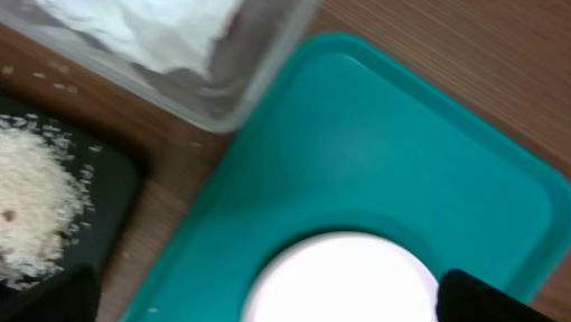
[INFO] remaining stroke from the jaw tips to the teal tray at (362, 154) (m): 0.228
[INFO] the teal tray at (362, 154) lateral side relative to the gripper: right
